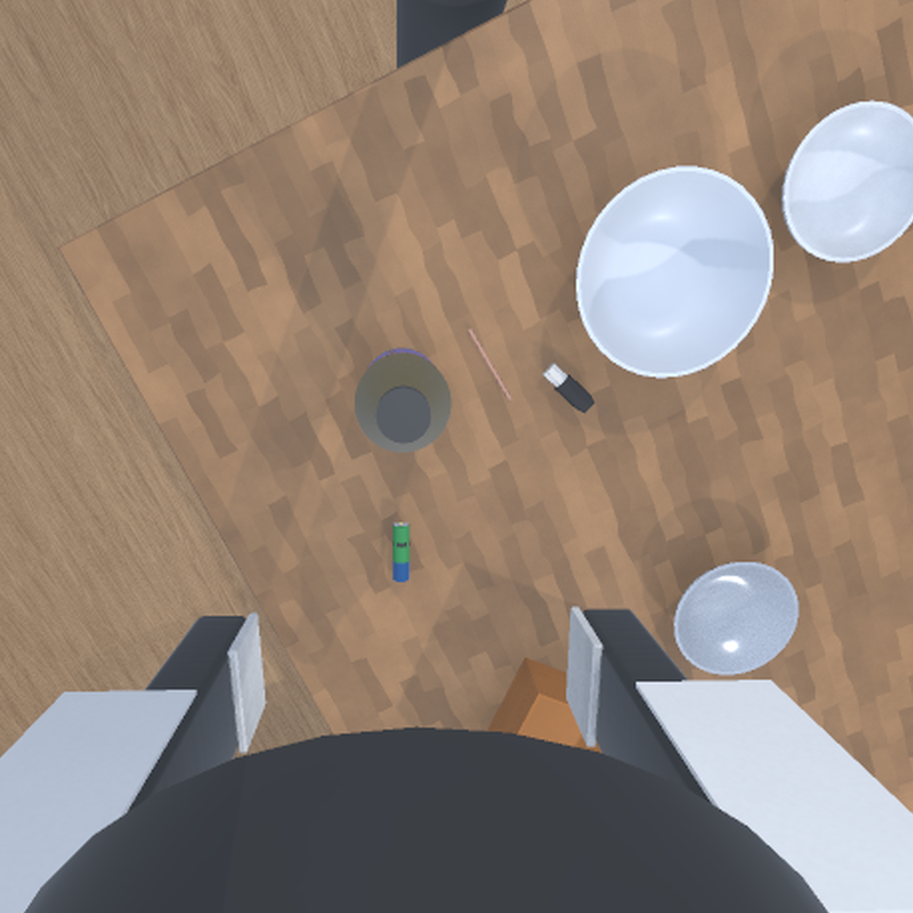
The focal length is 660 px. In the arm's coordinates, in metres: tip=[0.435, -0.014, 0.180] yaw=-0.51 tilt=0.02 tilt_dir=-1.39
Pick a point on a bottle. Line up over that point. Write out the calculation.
Bottle: at (403, 403)
Spot straight below the gripper: (403, 438)
Offset right in the image ≈ 0.001 m
Offset up in the image ≈ 0.023 m
Image right, in the arm's axes = (cos(yaw), sin(yaw)) = (cos(-0.51), sin(-0.51)) = (0.873, -0.488)
Image up, in the arm's axes = (-sin(yaw), cos(yaw)) = (0.488, 0.873)
Move = offset right · image right + offset up · image up = 0.001 · (0.873, -0.488) + 0.023 · (0.488, 0.873) = (0.012, 0.020) m
Goal = tip + move = (0.435, -0.014) + (0.012, 0.020) = (0.447, 0.006) m
Length of the move = √(0.012² + 0.020²) = 0.023 m
Lined up already (within 0.02 m)? 0.023 ≥ 0.02, so no
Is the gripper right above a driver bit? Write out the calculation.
Driver bit: at (489, 363)
Spot straight below the gripper: (403, 438)
Offset right in the image ≈ 0.071 m
Offset up in the image ≈ 0.034 m
Image right, in the arm's axes = (cos(yaw), sin(yaw)) = (cos(-0.51), sin(-0.51)) = (0.873, -0.488)
Image up, in the arm's axes = (-sin(yaw), cos(yaw)) = (0.488, 0.873)
Move = offset right · image right + offset up · image up = 0.071 · (0.873, -0.488) + 0.034 · (0.488, 0.873) = (0.079, -0.005) m
Goal = tip + move = (0.435, -0.014) + (0.079, -0.005) = (0.514, -0.019) m
Length of the move = √(0.079² + (-0.005)²) = 0.079 m
Lined up (within 0.02 m)? 0.079 ≥ 0.02, so no
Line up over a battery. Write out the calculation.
Battery: at (401, 551)
Spot straight below the gripper: (403, 438)
Offset right in the image ≈ -0.003 m
Offset up in the image ≈ -0.118 m
Image right, in the arm's axes = (cos(yaw), sin(yaw)) = (cos(-0.51), sin(-0.51)) = (0.873, -0.488)
Image up, in the arm's axes = (-sin(yaw), cos(yaw)) = (0.488, 0.873)
Move = offset right · image right + offset up · image up = -0.003 · (0.873, -0.488) + (-0.118) · (0.488, 0.873) = (-0.060, -0.102) m
Goal = tip + move = (0.435, -0.014) + (-0.060, -0.102) = (0.375, -0.116) m
Length of the move = √((-0.060)² + (-0.102)²) = 0.118 m
Lined up already (within 0.02 m)? 0.118 ≥ 0.02, so no
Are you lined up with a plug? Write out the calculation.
Plug: at (569, 389)
Spot straight below the gripper: (403, 438)
Offset right in the image ≈ 0.132 m
Offset up in the image ≈ 0.013 m
Image right, in the arm's axes = (cos(yaw), sin(yaw)) = (cos(-0.51), sin(-0.51)) = (0.873, -0.488)
Image up, in the arm's axes = (-sin(yaw), cos(yaw)) = (0.488, 0.873)
Move = offset right · image right + offset up · image up = 0.132 · (0.873, -0.488) + 0.013 · (0.488, 0.873) = (0.122, -0.053) m
Goal = tip + move = (0.435, -0.014) + (0.122, -0.053) = (0.557, -0.067) m
Length of the move = √(0.122² + (-0.053)²) = 0.133 m
Lined up (within 0.02 m)? 0.133 ≥ 0.02, so no
